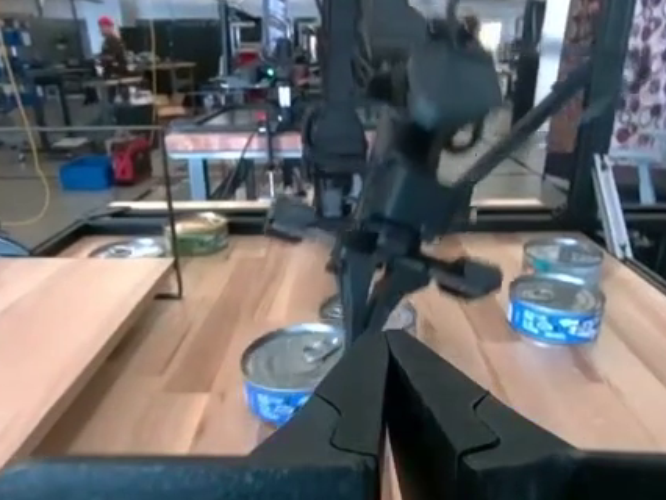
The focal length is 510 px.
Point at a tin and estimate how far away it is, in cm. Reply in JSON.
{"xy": [555, 307], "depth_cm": 45.0}
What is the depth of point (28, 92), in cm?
424.5
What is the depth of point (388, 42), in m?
0.41
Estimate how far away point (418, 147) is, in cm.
35.8
